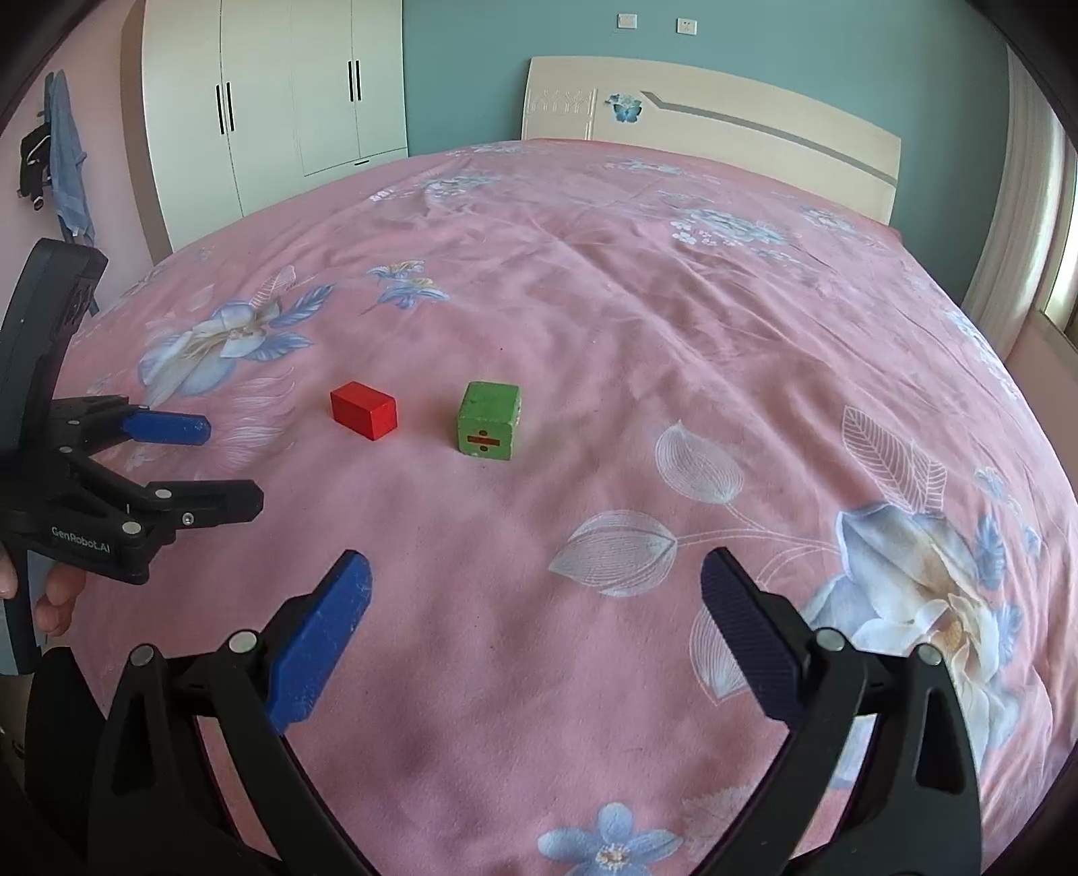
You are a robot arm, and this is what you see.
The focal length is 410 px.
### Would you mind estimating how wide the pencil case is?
I don't see the pencil case anywhere in the frame.

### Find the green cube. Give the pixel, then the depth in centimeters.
column 488, row 429, 21.2 centimetres

